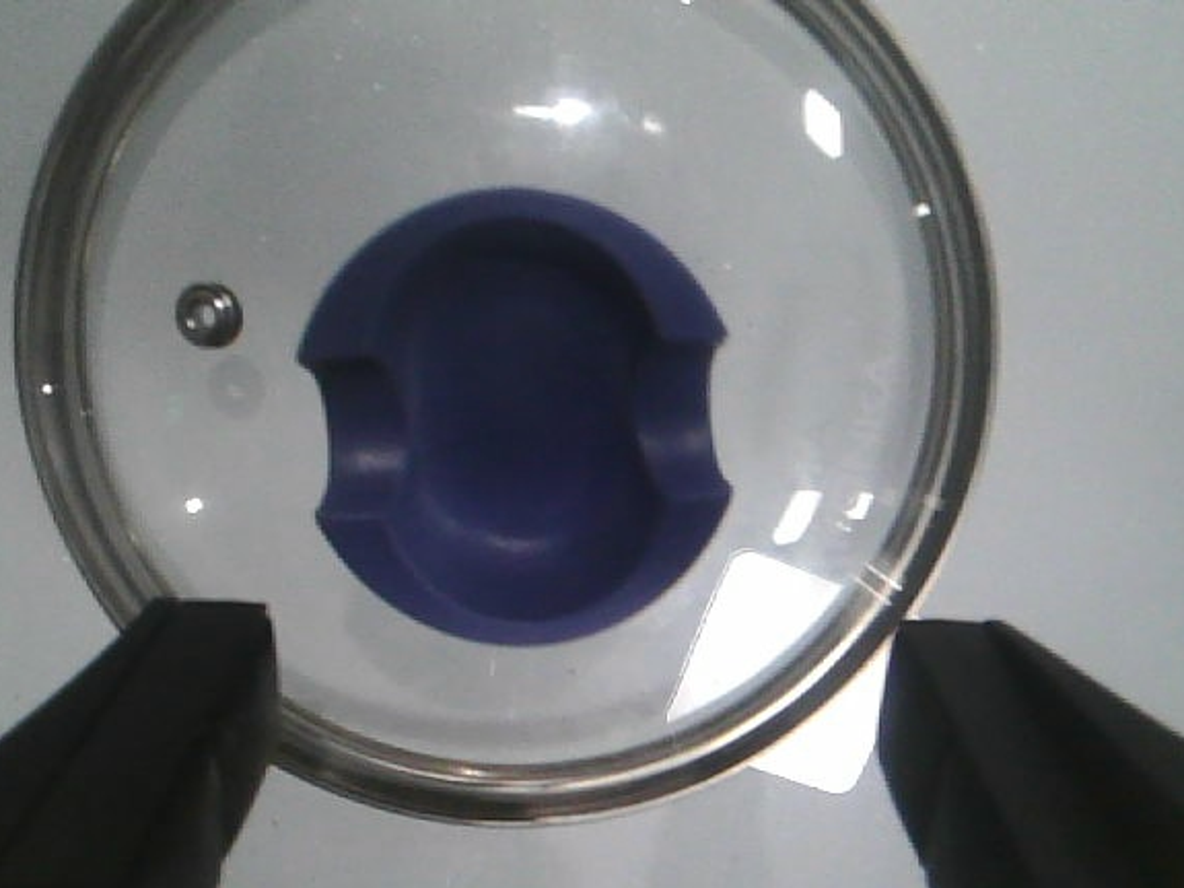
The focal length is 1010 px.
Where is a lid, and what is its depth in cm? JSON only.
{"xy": [575, 441], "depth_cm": 14.4}
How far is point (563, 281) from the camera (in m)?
0.138
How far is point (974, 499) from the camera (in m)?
0.198
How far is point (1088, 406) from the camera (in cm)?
19.6
